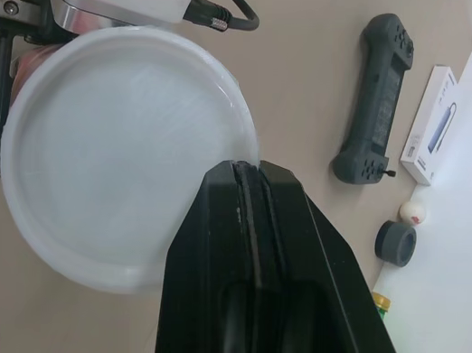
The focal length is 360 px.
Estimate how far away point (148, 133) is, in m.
0.102
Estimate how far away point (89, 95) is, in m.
0.096
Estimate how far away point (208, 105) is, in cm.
10.2
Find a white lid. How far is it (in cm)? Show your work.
Pixel: (118, 126)
Edges: (37, 252), (202, 48)
Apparent size = √((202 - 37)² + (252 - 48)²) = 262 px
True size ≈ 7.0 cm
Distance from the camera = focal length × true size / apparent size = 360 × 7.0 / 262 = 9.6 cm
